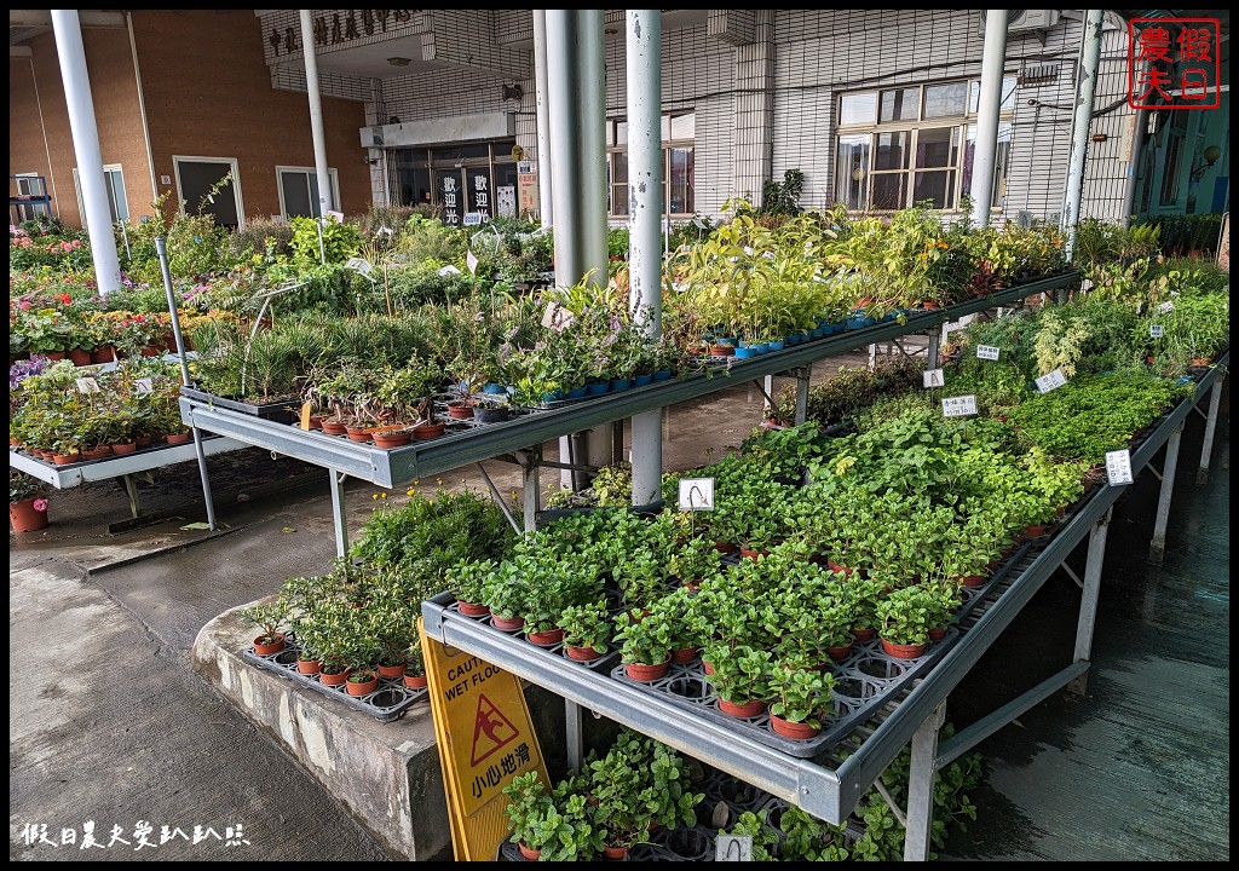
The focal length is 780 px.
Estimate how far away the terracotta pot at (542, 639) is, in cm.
227.3
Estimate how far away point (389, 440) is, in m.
2.732
